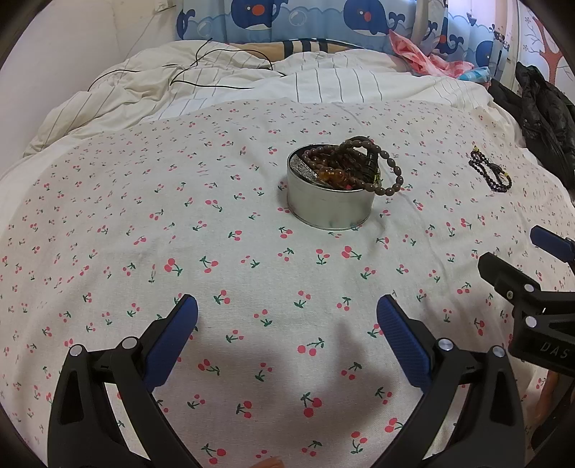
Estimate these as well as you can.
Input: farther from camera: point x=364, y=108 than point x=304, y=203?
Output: Yes.
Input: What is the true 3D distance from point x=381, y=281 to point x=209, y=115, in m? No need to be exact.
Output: 0.43
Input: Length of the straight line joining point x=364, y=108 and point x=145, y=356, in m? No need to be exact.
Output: 0.47
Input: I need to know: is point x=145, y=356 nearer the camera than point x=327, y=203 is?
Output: Yes.
